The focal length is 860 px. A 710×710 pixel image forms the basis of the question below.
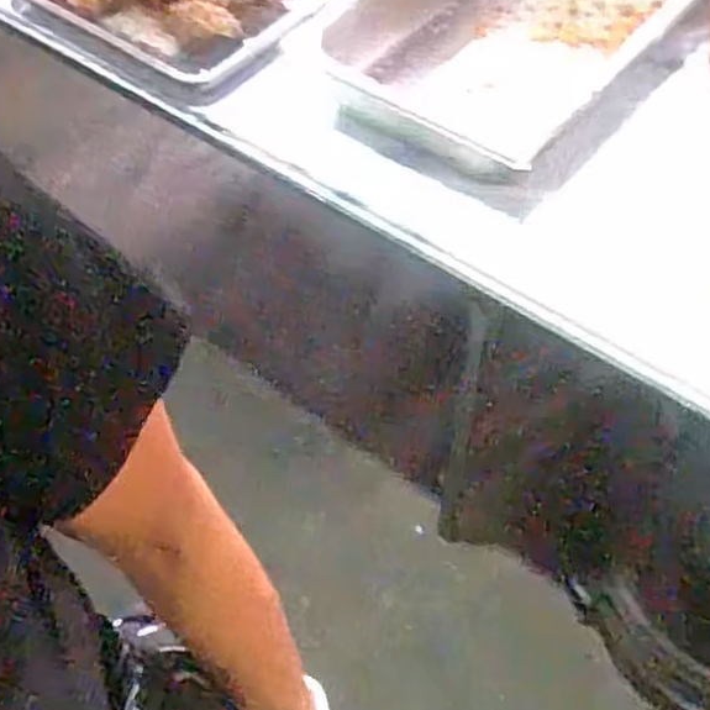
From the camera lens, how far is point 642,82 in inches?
41.62

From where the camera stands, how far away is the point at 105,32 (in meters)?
1.09

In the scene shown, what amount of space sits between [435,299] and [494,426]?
232mm

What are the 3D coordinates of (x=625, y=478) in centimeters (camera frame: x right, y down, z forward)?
(41.4, 19.1, 134.5)

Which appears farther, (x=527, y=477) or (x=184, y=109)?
(x=527, y=477)

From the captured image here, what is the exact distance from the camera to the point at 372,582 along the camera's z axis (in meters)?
1.54

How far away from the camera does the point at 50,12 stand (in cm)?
115.0

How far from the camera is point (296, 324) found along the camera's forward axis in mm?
1499

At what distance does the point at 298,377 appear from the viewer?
5.027ft

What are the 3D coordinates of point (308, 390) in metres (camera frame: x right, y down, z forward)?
(-0.085, 0.065, 1.535)

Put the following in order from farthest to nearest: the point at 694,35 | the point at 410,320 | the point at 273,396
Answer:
1. the point at 273,396
2. the point at 410,320
3. the point at 694,35

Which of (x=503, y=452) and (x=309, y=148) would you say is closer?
(x=309, y=148)

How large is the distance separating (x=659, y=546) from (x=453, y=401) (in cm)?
38.3

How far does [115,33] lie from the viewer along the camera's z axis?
108.0 centimetres

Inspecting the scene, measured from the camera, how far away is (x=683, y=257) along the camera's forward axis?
3.490 feet

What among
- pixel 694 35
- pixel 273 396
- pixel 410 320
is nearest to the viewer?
pixel 694 35

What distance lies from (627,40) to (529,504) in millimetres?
716

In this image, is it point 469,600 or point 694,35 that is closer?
point 694,35

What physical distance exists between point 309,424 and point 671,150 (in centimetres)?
77.1

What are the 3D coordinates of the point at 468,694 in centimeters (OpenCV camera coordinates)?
(19.3, 58.0, 147.1)

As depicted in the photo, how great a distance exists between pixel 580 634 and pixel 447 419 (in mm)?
404

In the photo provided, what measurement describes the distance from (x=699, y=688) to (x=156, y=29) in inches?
48.59

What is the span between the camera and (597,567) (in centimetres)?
138.9
